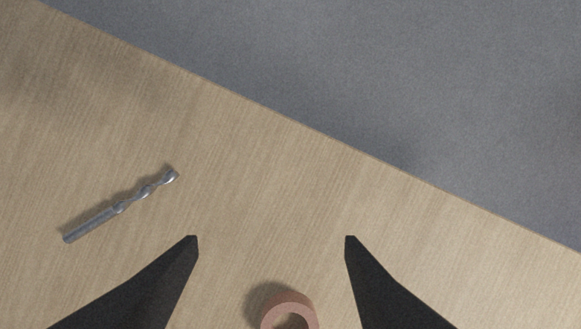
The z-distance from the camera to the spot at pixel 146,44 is 84.5 centimeters.
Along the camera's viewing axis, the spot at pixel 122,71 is 23.9 centimeters out.
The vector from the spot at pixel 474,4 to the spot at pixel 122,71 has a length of 104.0 centimeters.
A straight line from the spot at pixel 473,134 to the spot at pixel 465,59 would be 23.5 centimeters long.
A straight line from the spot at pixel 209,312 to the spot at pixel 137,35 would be 86.1 centimeters long.
